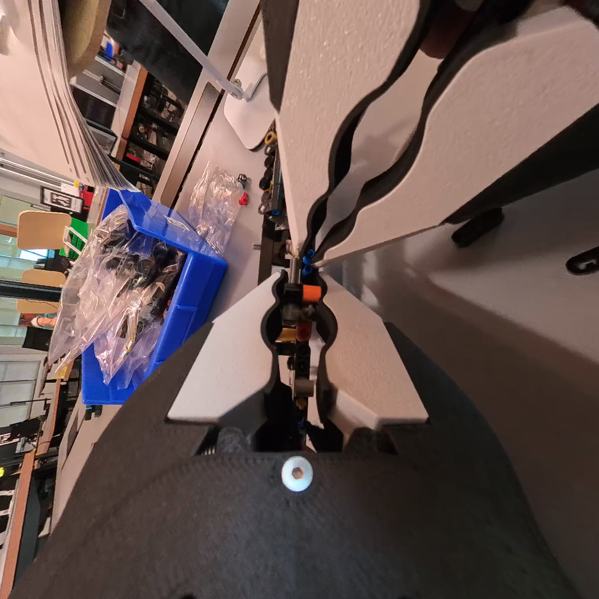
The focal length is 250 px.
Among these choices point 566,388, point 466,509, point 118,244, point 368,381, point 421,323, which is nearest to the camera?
point 466,509

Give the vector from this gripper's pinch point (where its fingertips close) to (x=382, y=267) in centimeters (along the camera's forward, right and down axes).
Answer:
(1.1, 5.4, -0.5)

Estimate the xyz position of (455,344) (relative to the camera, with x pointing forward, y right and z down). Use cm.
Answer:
(12.9, 8.0, 2.3)

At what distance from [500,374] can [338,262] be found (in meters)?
0.115

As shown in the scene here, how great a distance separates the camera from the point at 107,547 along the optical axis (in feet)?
0.133

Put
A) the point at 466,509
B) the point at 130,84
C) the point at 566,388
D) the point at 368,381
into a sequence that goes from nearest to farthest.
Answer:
the point at 466,509 → the point at 368,381 → the point at 566,388 → the point at 130,84

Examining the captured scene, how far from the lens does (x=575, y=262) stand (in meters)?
0.101

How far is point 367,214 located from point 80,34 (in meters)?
0.271

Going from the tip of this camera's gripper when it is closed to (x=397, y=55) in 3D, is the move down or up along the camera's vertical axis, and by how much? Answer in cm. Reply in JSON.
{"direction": "up", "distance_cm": 3.6}

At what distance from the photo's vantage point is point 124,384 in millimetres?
310

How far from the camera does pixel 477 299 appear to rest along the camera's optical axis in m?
0.125

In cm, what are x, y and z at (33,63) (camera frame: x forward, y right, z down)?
(18.8, -19.8, -17.6)

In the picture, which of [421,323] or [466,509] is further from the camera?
[421,323]

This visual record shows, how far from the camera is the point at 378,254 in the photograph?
16.7 cm

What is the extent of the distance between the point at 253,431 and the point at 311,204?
0.247ft

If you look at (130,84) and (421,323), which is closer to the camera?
(421,323)

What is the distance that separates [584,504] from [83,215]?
3632 mm

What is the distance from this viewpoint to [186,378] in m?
0.073

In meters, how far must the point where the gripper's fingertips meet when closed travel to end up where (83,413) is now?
1.175

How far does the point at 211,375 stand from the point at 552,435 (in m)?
0.134

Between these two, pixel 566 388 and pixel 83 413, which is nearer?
pixel 566 388

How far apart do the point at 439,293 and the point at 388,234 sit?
0.234 ft

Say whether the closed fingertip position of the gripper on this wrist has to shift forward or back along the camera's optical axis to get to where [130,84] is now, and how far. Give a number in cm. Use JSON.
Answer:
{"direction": "forward", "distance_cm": 126.4}

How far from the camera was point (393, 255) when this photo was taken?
0.159m

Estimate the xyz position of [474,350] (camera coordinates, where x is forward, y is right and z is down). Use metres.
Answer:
(0.123, 0.086, 0.025)

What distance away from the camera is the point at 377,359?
7.9 cm

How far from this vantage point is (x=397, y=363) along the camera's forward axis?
0.255ft
